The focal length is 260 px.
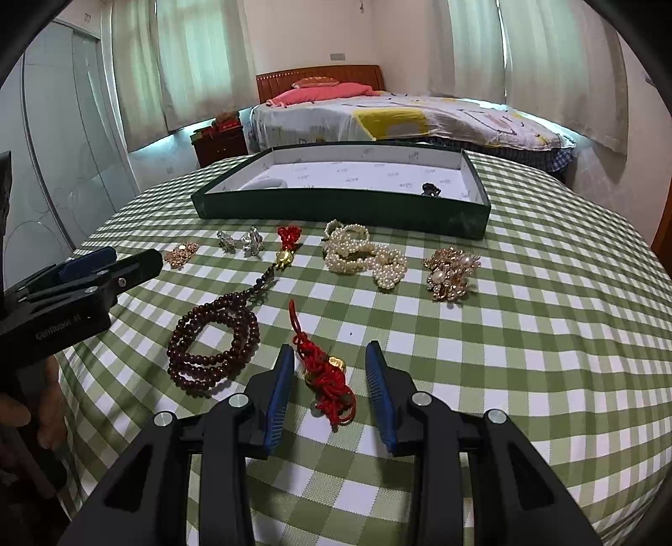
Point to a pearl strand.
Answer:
(363,258)

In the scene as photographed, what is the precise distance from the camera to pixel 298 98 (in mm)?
1680

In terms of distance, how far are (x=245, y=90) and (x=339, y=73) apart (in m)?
0.991

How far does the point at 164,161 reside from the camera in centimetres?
193.4

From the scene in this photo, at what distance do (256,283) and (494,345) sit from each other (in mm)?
161

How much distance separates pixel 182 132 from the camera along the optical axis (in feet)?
6.004

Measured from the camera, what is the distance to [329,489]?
0.280 feet

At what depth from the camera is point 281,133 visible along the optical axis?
1130 mm

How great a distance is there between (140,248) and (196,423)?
1.015 ft

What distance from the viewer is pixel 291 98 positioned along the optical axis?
168.9 cm

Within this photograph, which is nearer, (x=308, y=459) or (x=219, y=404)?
(x=219, y=404)

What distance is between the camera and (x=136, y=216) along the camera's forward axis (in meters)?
0.397

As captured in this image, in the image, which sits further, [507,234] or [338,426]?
[507,234]

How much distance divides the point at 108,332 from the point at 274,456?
192mm

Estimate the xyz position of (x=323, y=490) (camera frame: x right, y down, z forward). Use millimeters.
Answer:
(-2, 86, 85)

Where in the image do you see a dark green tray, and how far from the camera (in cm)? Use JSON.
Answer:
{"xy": [336, 208], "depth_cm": 22.7}

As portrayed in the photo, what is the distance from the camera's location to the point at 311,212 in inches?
9.45

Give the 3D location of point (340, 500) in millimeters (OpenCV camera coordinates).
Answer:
(5, 89, 81)

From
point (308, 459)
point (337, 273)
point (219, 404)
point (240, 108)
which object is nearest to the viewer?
point (219, 404)

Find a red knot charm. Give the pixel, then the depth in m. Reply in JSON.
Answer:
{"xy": [328, 374], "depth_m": 0.116}

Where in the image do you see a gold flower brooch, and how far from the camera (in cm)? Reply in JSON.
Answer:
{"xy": [452, 273], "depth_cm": 15.5}
